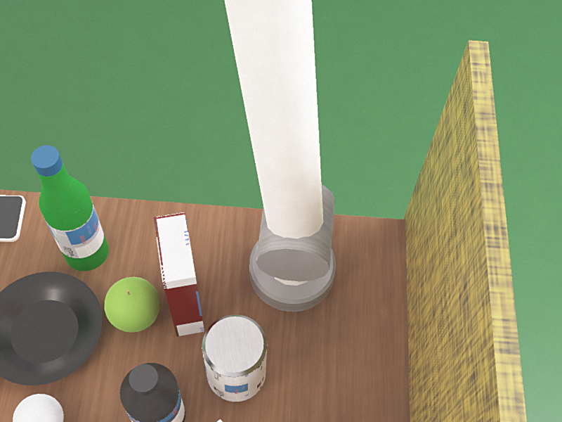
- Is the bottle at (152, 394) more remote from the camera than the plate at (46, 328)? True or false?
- False.
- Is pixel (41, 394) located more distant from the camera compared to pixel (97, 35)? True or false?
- False.
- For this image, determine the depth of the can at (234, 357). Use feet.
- Roughly 2.7 ft.
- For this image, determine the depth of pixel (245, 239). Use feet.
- Roughly 3.3 ft.
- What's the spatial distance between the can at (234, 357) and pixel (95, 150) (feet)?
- Roughly 5.0 ft.
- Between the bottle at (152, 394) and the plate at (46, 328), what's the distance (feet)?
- Roughly 0.8 ft.
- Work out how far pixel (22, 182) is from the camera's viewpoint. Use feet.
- Roughly 7.1 ft.
